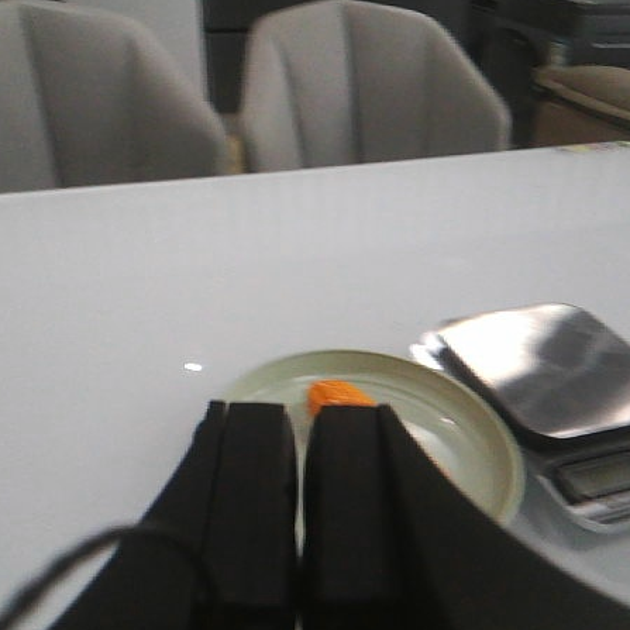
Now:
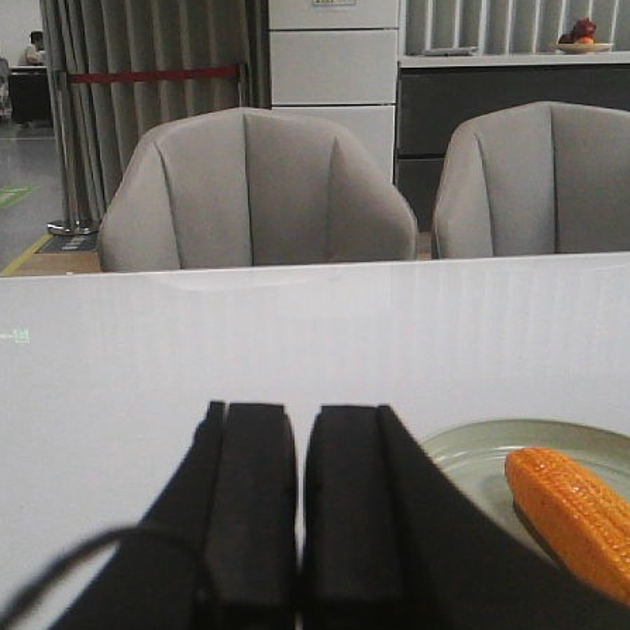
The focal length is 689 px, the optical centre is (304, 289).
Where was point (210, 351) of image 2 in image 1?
[19, 296]
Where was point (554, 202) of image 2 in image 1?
[352, 101]
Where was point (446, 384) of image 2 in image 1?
[255, 313]
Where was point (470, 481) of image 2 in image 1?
hidden
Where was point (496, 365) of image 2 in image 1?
[300, 289]
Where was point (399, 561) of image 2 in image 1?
on the gripper
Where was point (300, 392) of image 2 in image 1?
[118, 335]
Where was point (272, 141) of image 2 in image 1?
[62, 39]
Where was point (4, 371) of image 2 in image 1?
out of view
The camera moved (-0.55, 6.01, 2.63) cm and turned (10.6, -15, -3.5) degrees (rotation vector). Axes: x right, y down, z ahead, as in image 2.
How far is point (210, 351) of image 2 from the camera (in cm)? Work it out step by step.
In image 1: (19, 296)
Lens distortion: small
Without the rotation = (19, 296) rotated by (-10.6, 15, 3.5) degrees = (207, 410)
Shift in y = 410 - 351 = 59 px
Pixels from centre = 410 - 289 = 121 px
Depth = (focal length · move down - pixels from centre · move ahead) / shift = (689 · 6.01 - 121 · 2.63) / 59 = (4140.89 - 318.23) / 59 = 3822.66 / 59 = 64.8 cm
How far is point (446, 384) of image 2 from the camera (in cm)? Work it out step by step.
In image 1: (255, 313)
Lens distortion: small
Without the rotation = (255, 313) rotated by (-10.6, 15, 3.5) degrees = (433, 448)
Shift in y = 448 - 384 = 64 px
Pixels from centre = 448 - 289 = 159 px
Depth = (focal length · move down - pixels from centre · move ahead) / shift = (689 · 6.01 - 159 · 2.63) / 64 = (4140.89 - 418.17) / 64 = 3722.72 / 64 = 58.2 cm
